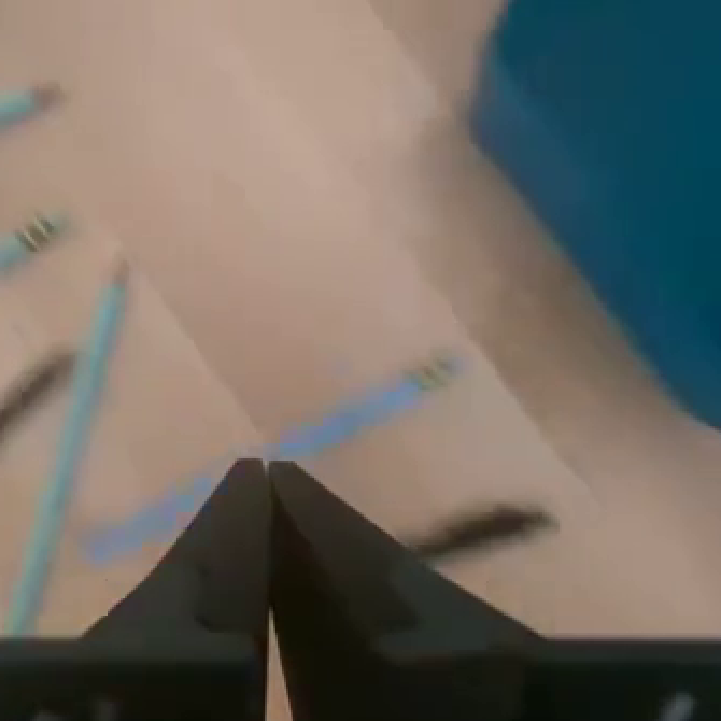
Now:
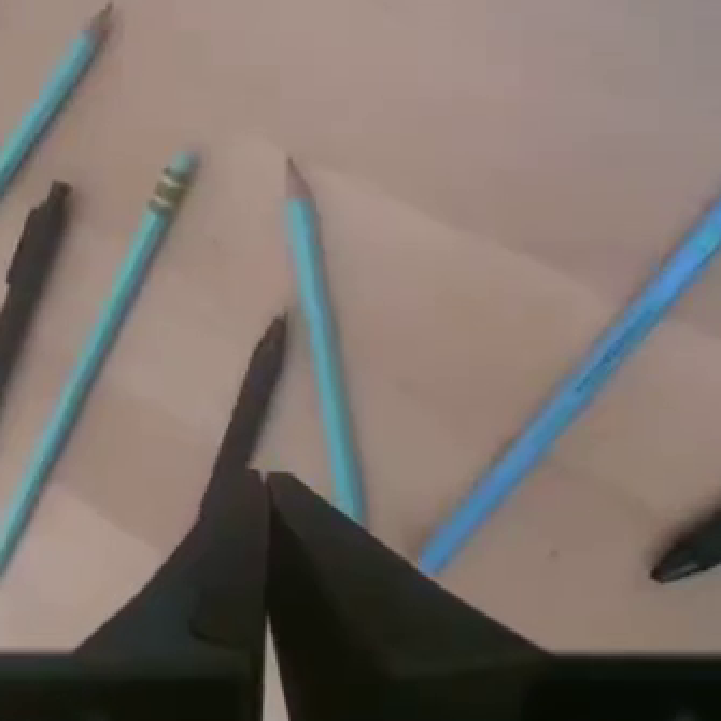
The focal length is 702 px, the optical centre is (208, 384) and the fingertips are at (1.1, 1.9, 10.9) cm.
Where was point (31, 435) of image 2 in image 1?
out of view
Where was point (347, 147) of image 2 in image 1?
[163, 268]
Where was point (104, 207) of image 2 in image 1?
out of view
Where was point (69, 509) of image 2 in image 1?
out of view
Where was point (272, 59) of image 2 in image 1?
[145, 188]
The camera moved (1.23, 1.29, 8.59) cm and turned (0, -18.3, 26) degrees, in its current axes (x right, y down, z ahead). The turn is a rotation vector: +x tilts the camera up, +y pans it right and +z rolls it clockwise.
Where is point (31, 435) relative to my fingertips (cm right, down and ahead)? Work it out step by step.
In image 1: out of view, so can't triangulate
Depth by eye: about 26.3 cm
Right of the camera = (x - centre x) * depth / focal length = (31 - 208) * 26.3 / 702 = -6.6 cm
Down from the camera = (y - centre y) * depth / focal length = (435 - 384) * 26.3 / 702 = 1.9 cm
Offset = (right, down, depth) - fingertips = (-6.6, 1.9, 26.3) - (1.1, 1.9, 10.9) = (-7.7, 0.0, 15.4) cm
Between the fingers? no
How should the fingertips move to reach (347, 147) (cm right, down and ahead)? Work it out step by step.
In image 1: (163, 268)
Lens distortion: small
Without the rotation = (163, 268) rotated by (0, 18.3, -26) degrees = (335, 247)
Shift in y = 247 - 147 = 100 px
Pixels from centre = 247 - 384 = -137 px
Depth = (focal length * move down - pixels from centre * move ahead) / shift = (702 * 1.29 - (-137) * 8.59) / 100 = (905.58 - (-1176.83)) / 100 = 2082.41 / 100 = 20.8 cm
Right of the camera = (x - centre x) * depth / focal length = (347 - 208) * 20.8 / 702 = 4.1 cm
Down from the camera = (y - centre y) * depth / focal length = (147 - 384) * 20.8 / 702 = -7.0 cm
Offset = (right, down, depth) - fingertips = (4.1, -7.0, 20.8) - (1.1, 1.9, 10.9) = (3.0, -8.9, 9.9) cm
Between the fingers? no
